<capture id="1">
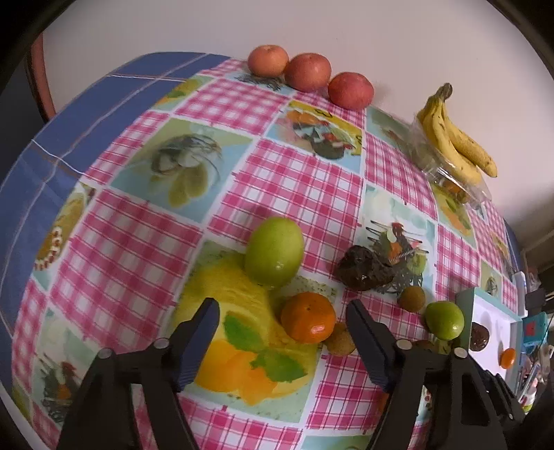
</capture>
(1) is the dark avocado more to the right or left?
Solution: Right.
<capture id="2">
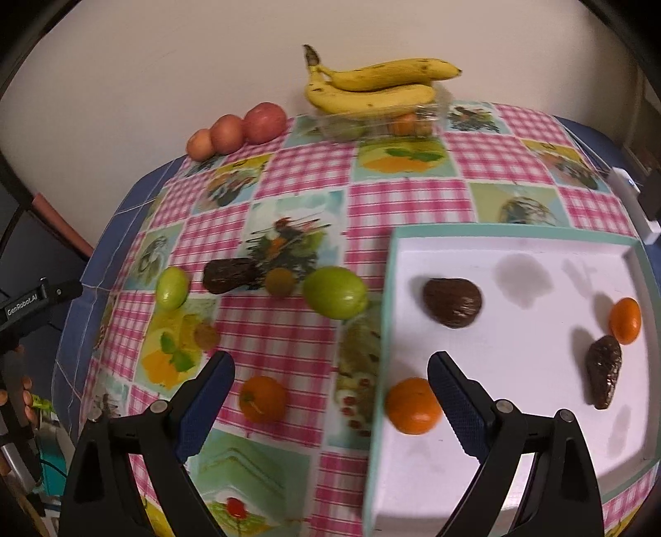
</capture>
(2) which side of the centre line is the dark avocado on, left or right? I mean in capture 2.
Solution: Left.
